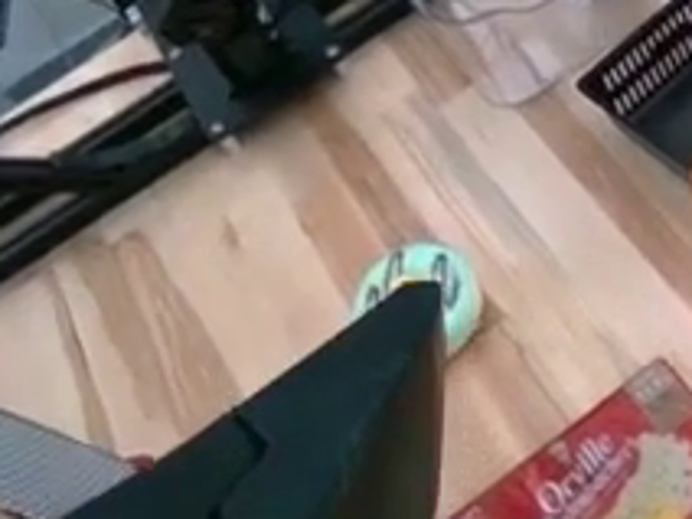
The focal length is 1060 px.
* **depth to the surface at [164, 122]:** 89 cm.
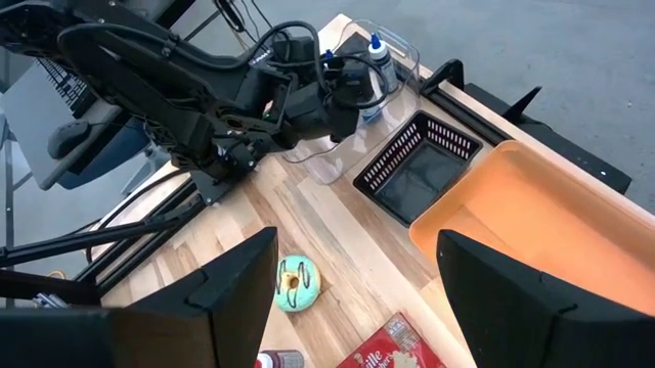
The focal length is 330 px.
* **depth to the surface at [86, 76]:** 40 cm.
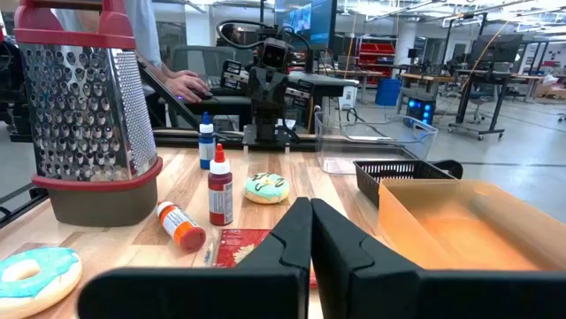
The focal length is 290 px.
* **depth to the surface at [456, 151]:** 358 cm.
